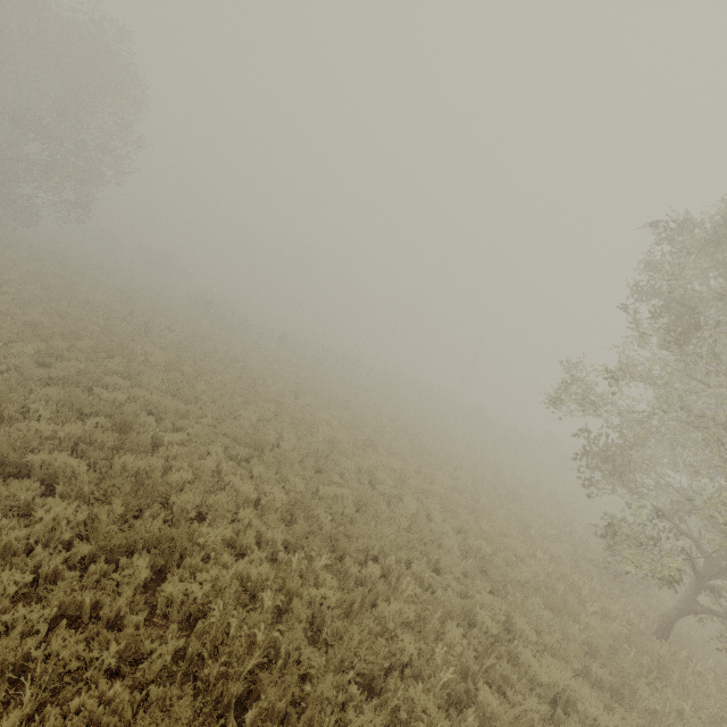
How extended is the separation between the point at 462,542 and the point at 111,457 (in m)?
8.87

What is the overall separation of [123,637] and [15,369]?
9.20m

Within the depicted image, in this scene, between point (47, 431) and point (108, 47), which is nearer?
point (47, 431)

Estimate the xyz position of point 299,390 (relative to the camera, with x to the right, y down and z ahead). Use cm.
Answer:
(-351, 146, 1989)

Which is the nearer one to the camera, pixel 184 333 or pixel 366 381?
pixel 184 333

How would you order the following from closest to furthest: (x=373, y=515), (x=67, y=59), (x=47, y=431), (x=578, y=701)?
(x=578, y=701), (x=47, y=431), (x=373, y=515), (x=67, y=59)

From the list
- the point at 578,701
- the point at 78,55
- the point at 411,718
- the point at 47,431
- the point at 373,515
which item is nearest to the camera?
the point at 411,718

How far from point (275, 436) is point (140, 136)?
2831 centimetres

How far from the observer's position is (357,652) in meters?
5.53

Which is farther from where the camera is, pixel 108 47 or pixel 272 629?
pixel 108 47

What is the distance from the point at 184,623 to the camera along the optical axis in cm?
516

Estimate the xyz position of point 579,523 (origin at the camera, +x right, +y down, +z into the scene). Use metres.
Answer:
(10.08, 7.44, 16.94)

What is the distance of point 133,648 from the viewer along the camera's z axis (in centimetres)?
430

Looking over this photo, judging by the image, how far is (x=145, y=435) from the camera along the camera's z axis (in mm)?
8359

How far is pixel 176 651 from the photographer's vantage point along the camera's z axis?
475cm

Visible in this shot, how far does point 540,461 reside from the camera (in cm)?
2980

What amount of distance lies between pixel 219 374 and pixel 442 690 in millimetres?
13736

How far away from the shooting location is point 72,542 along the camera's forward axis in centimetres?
562

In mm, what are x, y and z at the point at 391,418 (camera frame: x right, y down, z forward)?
(1757, 3479, 22953)

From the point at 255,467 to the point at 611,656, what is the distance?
912cm
